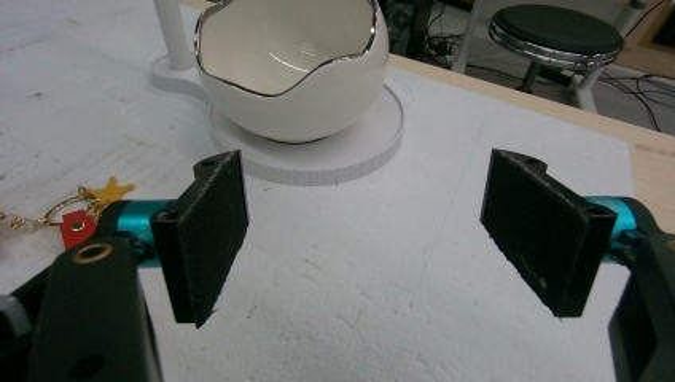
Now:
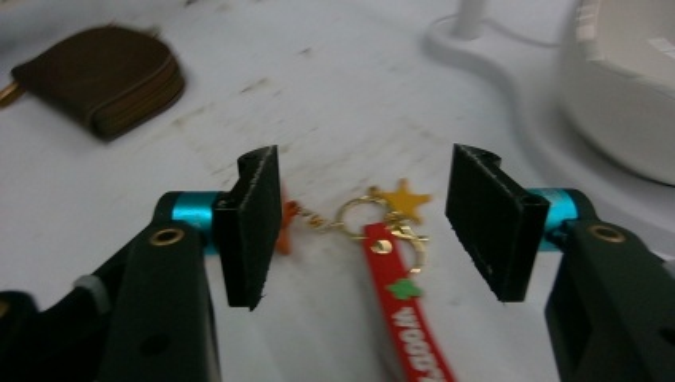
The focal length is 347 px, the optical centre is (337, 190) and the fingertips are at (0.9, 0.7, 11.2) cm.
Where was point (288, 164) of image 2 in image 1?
[3, 188]
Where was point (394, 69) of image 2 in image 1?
[120, 100]
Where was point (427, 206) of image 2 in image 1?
[130, 192]
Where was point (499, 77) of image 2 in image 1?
[203, 94]
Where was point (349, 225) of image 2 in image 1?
[55, 219]
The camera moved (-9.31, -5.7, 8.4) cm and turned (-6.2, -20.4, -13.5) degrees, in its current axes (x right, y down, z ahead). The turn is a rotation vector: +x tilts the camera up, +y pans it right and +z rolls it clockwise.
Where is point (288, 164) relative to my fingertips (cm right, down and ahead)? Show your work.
Same point in image 1: (3, 188)
Lens distortion: small
With the camera's turn undone = (3, 188) rotated by (6.2, 20.4, 13.5) degrees = (193, 105)
Parallax in x = 193 - 288 = -95 px
Pixels from centre = 193 - 337 = -144 px
Depth = (focal length · move right - pixels from centre · move ahead) / parallax = (347 · (-9.31) - (-144) · 8.4) / (-95) = (-3230.57 - (-1209.6)) / (-95) = -2020.97 / (-95) = 21.3 cm
Right of the camera = (x - centre x) · depth / focal length = (288 - 337) · 21.3 / 347 = -3.0 cm
Down from the camera = (y - centre y) · depth / focal length = (164 - 190) · 21.3 / 347 = -1.6 cm
Offset = (right, down, depth) - fingertips = (-3.0, -1.6, 21.3) - (0.9, 0.7, 11.2) = (-3.9, -2.3, 10.1) cm
Between the fingers? no
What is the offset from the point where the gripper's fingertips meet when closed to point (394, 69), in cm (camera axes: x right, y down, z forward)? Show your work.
Same point in image 1: (120, 100)
Lens distortion: small
With the camera's turn undone = (120, 100) rotated by (6.2, 20.4, 13.5) degrees = (287, 42)
Parallax in x = 287 - 394 = -107 px
Pixels from centre = 287 - 337 = -50 px
Depth = (focal length · move right - pixels from centre · move ahead) / parallax = (347 · (-9.31) - (-50) · 8.4) / (-107) = (-3230.57 - (-420)) / (-107) = -2810.57 / (-107) = 26.3 cm
Right of the camera = (x - centre x) · depth / focal length = (394 - 337) · 26.3 / 347 = 4.3 cm
Down from the camera = (y - centre y) · depth / focal length = (69 - 190) · 26.3 / 347 = -9.2 cm
Offset = (right, down, depth) - fingertips = (4.3, -9.2, 26.3) - (0.9, 0.7, 11.2) = (3.4, -9.9, 15.1) cm
Between the fingers? no
